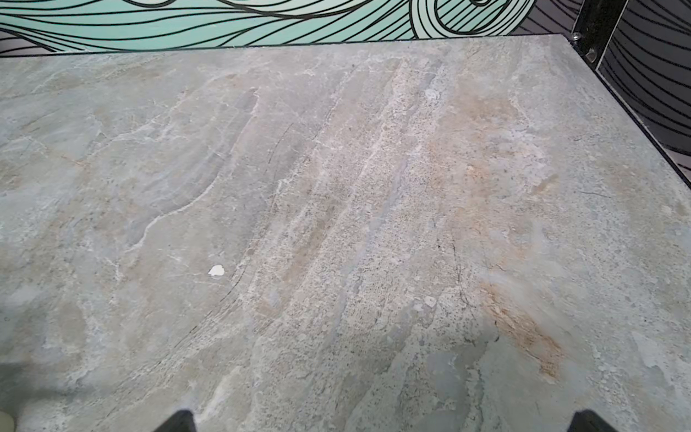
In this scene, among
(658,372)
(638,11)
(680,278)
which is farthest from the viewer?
(638,11)

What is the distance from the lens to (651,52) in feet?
1.110

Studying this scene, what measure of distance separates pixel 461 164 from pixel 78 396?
10.29 inches

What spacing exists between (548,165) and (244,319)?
24.1 cm

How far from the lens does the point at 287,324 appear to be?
202 mm

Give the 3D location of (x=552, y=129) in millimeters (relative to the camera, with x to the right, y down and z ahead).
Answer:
(177, -69, 304)

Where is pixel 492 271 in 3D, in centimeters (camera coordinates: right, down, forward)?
(8.9, 3.1, 21.8)

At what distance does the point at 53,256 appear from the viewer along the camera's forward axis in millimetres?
237

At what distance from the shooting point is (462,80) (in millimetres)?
346

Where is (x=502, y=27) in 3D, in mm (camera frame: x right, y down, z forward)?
(187, -208, 430)

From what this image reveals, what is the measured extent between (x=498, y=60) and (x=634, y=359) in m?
0.282

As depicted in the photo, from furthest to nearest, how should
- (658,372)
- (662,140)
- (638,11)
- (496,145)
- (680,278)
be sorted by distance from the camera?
(638,11), (662,140), (496,145), (680,278), (658,372)

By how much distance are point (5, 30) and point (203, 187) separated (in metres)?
0.342

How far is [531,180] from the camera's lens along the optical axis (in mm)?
266

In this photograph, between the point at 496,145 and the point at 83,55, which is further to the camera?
the point at 83,55

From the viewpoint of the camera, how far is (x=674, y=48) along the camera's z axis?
1.038 feet

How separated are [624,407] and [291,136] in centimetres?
26.8

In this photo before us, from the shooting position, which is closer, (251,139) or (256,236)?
(256,236)

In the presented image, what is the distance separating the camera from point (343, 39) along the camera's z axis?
43.8cm

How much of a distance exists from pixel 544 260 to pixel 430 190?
3.39 inches

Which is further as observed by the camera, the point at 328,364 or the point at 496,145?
the point at 496,145

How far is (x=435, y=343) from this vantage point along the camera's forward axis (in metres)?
0.192

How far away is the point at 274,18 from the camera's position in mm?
423
